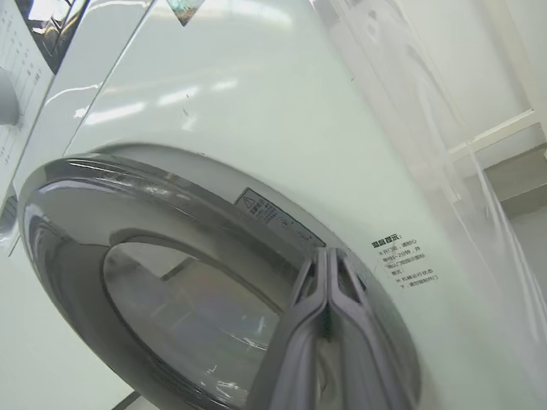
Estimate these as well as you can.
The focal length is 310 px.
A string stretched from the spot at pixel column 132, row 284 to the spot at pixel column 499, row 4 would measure 39.1 inches.
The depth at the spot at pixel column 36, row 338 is 57.7 inches.
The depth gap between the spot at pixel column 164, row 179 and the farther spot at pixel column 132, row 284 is 9.6 inches.
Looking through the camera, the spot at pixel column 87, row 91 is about 10.2 inches away.
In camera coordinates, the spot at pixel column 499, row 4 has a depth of 26.8 inches.
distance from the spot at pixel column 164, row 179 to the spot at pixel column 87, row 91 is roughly 4.8 inches
